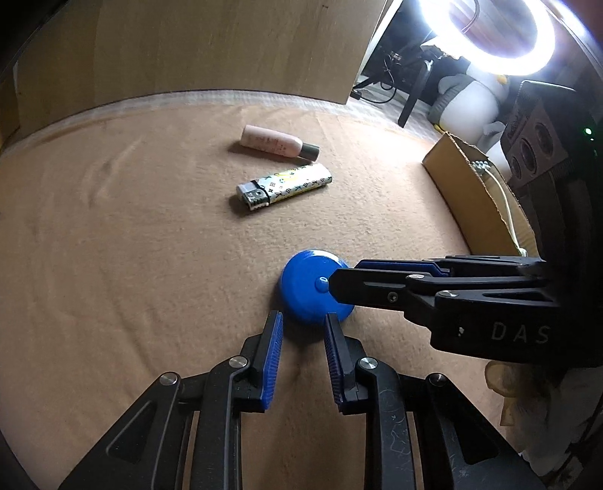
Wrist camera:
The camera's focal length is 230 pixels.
nearer the camera? the spot at pixel column 389, row 111 or the spot at pixel column 275, row 259
Answer in JSON.
Answer:
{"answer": "spot at pixel column 275, row 259"}
The spot at pixel column 366, row 339 or the spot at pixel column 399, row 287: which one is farther away from the camera? Answer in JSON.
Answer:
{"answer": "spot at pixel column 366, row 339"}
Which is closer to the camera if you compare the spot at pixel column 426, row 252 and the spot at pixel column 200, row 297? Answer in JSON.
Answer:
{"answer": "spot at pixel column 200, row 297"}
Camera-to-spot at pixel column 270, row 443 range, in centimeters? Roughly is fine. Answer in JSON.
Answer:
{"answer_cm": 10}
